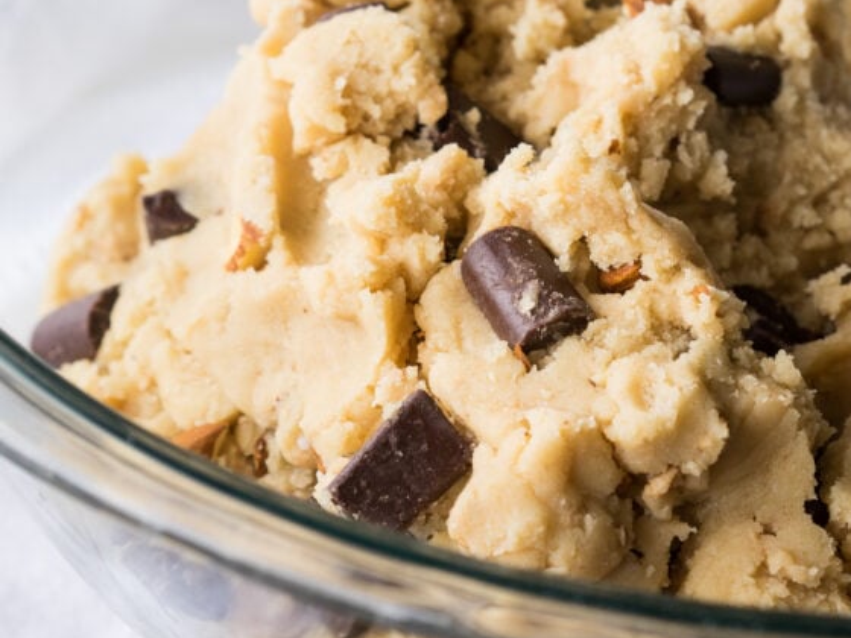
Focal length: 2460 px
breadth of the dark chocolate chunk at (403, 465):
1.0cm
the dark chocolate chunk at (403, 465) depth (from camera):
26.7cm
